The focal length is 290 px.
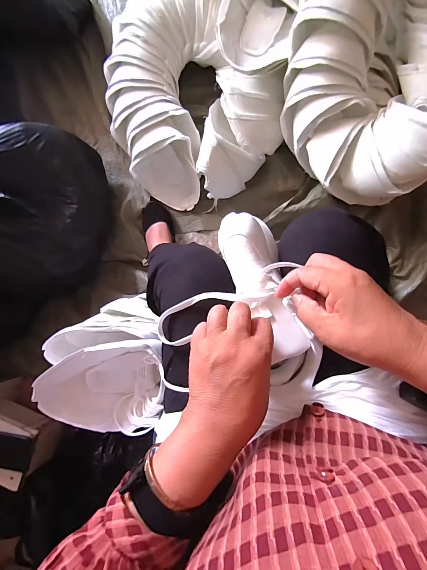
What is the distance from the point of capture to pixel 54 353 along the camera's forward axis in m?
0.532

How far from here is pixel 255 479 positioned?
232 millimetres

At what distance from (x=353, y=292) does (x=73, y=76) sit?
3.583 feet

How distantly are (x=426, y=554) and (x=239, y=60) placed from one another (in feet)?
2.690

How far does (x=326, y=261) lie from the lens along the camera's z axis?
29.1 centimetres

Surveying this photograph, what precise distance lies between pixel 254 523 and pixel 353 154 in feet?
2.136

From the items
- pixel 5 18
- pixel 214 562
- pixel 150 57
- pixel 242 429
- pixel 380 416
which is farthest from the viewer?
pixel 5 18

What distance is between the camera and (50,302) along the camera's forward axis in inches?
34.20

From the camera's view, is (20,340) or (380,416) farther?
(20,340)

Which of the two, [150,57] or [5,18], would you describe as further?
[5,18]

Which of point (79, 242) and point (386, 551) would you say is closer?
point (386, 551)

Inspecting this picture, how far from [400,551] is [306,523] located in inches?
2.03

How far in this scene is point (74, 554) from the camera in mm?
244

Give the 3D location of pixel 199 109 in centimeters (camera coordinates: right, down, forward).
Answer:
(-3.7, -51.0, 83.8)

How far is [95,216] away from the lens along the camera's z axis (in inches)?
31.62

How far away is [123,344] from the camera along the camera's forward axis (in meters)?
0.493

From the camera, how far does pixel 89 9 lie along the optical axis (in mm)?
891

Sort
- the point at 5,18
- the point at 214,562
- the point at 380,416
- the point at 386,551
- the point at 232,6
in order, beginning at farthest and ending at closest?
the point at 5,18 > the point at 232,6 > the point at 380,416 > the point at 214,562 > the point at 386,551

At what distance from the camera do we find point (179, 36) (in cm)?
72.3

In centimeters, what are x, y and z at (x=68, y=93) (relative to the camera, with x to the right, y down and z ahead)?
(-45.3, -60.3, 93.3)

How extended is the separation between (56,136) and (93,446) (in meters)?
0.790

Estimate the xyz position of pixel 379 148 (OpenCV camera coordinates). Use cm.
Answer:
(33.7, -27.6, 56.4)

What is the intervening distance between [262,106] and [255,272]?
550 mm
